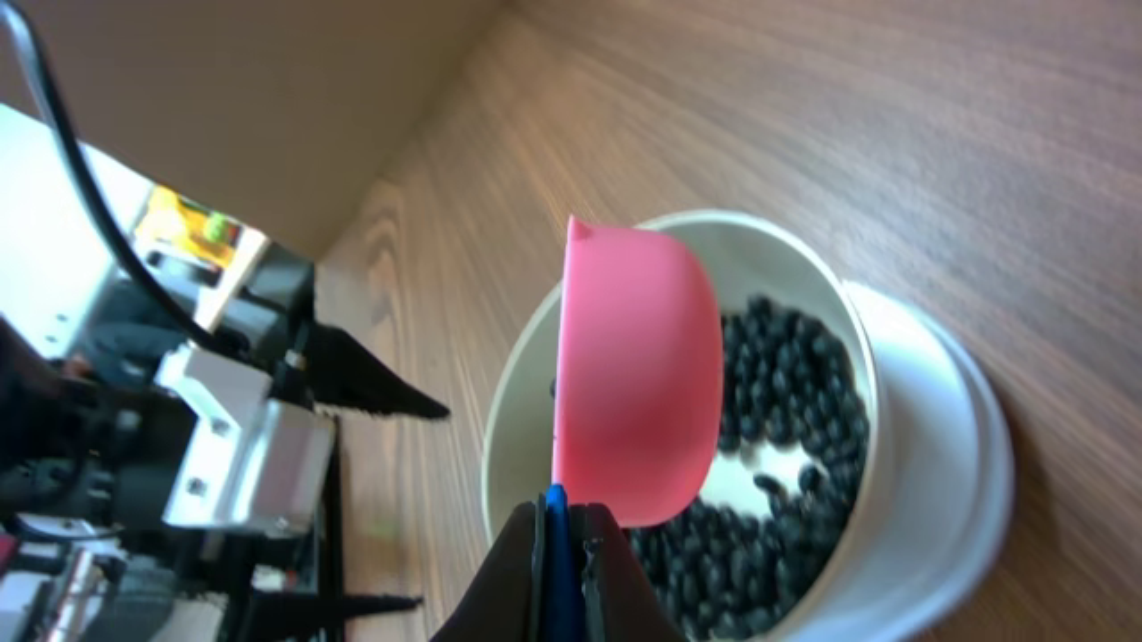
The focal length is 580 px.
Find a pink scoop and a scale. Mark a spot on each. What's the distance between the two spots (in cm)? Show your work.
Pink scoop: at (639, 327), depth ≈ 11.8 cm
Scale: at (937, 537), depth ≈ 18.6 cm
Difference across the image ≈ 12.7 cm
Depth difference = 18.6 - 11.8 = 6.8 cm
Distance = sqrt(difference across the image^2 + depth difference^2) = sqrt(12.7^2 + 6.8^2) = 14.4 cm
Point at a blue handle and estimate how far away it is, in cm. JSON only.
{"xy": [568, 589], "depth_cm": 7.8}
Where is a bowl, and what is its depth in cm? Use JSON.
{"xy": [759, 261], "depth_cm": 23.0}
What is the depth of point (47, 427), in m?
0.209
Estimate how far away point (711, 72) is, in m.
0.415
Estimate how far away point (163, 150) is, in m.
0.786
